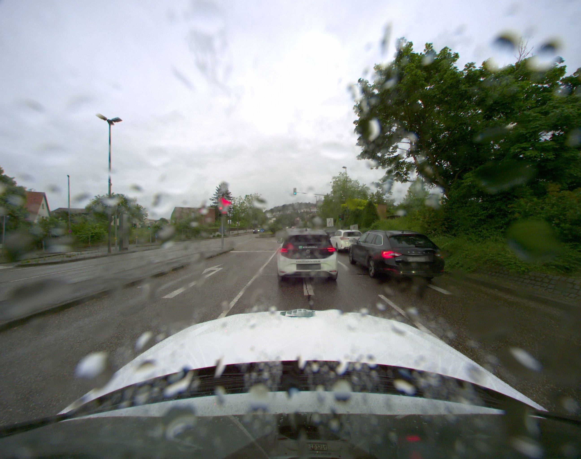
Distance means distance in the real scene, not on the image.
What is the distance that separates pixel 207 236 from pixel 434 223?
41124 mm

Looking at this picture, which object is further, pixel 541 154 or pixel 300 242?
pixel 541 154

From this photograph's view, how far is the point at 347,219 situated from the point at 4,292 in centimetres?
3017

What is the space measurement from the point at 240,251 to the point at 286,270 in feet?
32.0

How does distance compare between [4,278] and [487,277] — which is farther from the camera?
[4,278]

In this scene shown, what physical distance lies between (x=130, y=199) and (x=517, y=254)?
89523 mm

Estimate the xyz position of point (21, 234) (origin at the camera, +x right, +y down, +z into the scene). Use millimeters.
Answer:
(-36096, 782, 28748)

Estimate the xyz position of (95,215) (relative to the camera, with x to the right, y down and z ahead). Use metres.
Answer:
(-60.20, -3.93, 65.87)

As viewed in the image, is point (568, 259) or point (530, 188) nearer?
point (568, 259)

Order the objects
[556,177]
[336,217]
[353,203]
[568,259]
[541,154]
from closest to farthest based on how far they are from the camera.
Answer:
[568,259] < [541,154] < [556,177] < [336,217] < [353,203]

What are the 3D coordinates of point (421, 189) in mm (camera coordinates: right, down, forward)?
(8391, -2506, 14399)

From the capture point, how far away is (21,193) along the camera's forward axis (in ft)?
92.2

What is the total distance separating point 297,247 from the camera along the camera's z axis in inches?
236

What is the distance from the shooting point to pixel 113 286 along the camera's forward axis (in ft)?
18.3

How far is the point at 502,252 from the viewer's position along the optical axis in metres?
6.50

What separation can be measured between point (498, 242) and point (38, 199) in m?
66.8

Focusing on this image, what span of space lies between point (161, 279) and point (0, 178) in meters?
39.5

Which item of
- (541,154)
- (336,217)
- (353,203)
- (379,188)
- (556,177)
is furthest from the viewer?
(353,203)

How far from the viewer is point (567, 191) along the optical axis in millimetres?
6493

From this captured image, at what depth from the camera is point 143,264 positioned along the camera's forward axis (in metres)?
10.2

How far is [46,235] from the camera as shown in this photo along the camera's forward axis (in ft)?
112

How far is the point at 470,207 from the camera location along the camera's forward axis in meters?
8.74

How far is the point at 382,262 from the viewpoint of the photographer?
5.91 m
